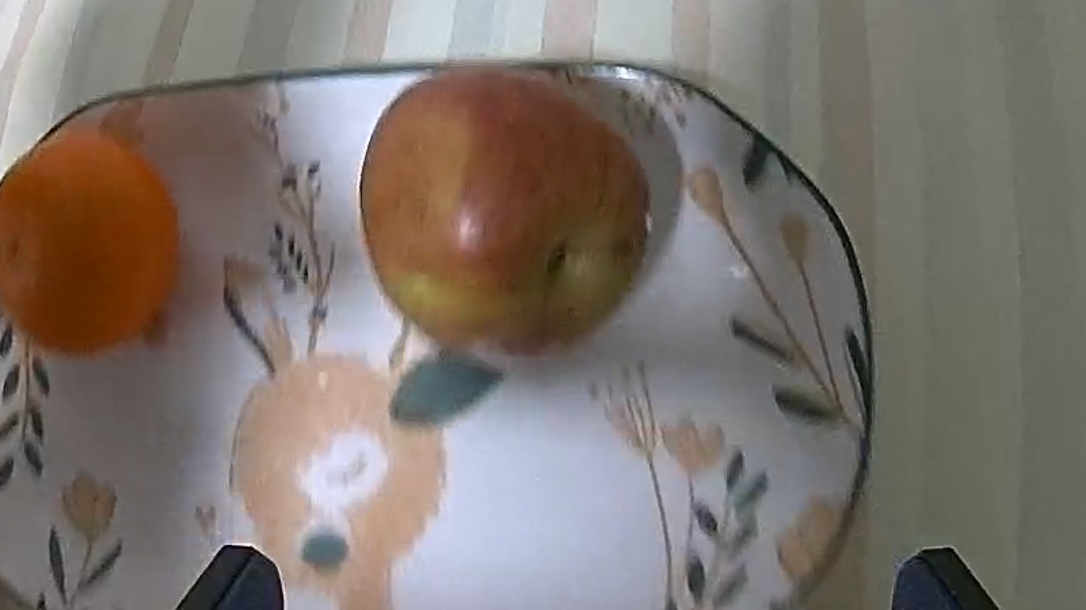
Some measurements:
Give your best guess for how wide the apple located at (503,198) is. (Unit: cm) Approximately 6.1 cm.
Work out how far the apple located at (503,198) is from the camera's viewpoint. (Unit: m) 0.162 m or so.
